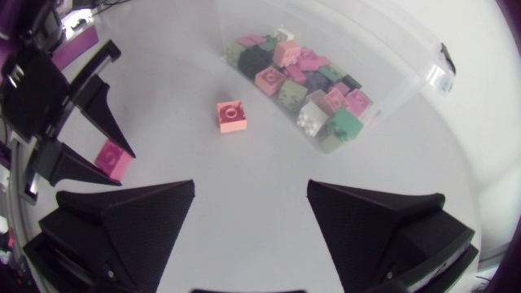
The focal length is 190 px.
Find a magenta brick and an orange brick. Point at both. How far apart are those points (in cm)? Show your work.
Magenta brick: pixel (113, 159), depth ≈ 14.4 cm
Orange brick: pixel (232, 115), depth ≈ 22.1 cm
Offset across the image ≈ 12.2 cm
Depth offset = 22.1 - 14.4 = 7.7 cm
Distance = sqrt(offset across the image^2 + depth offset^2) = sqrt(12.2^2 + 7.7^2) = 14.4 cm
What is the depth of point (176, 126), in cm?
22.5
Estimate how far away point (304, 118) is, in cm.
22.0
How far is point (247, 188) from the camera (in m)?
0.197
